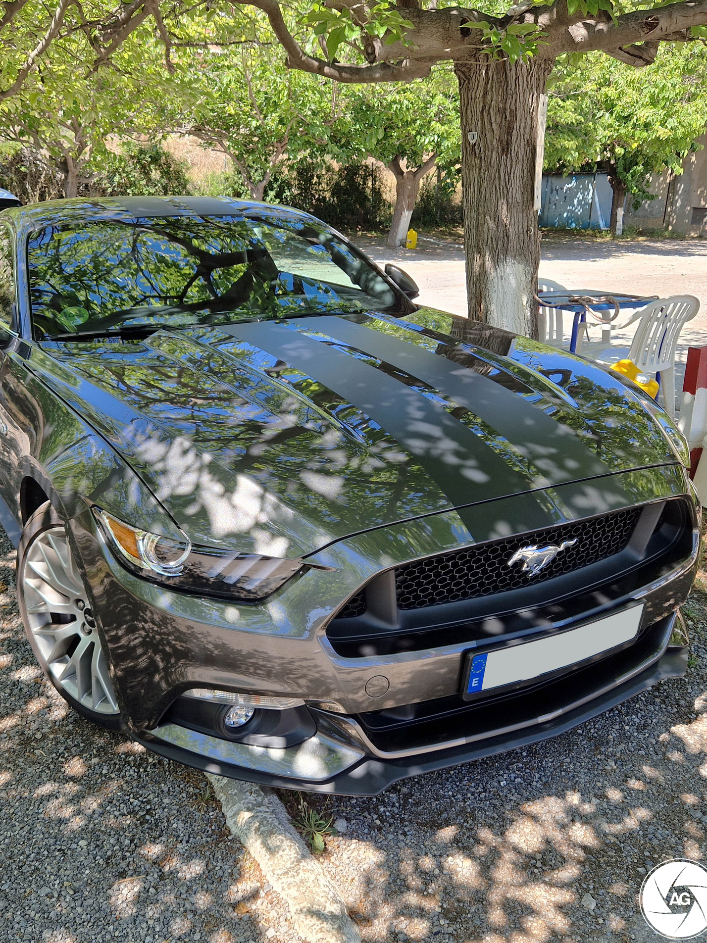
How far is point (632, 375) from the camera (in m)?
4.445
